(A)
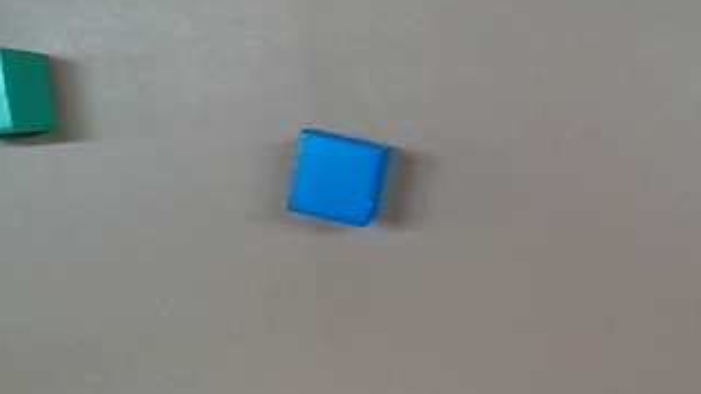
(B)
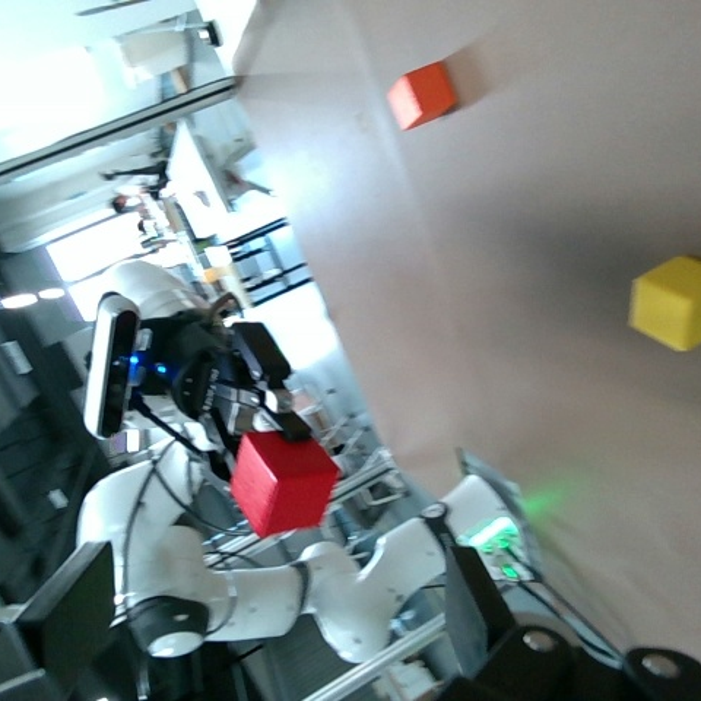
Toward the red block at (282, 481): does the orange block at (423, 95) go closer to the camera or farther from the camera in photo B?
Closer
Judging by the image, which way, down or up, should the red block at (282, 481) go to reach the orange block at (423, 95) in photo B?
Up
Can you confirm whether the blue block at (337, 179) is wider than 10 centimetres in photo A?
No
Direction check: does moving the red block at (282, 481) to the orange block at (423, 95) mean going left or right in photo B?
Right
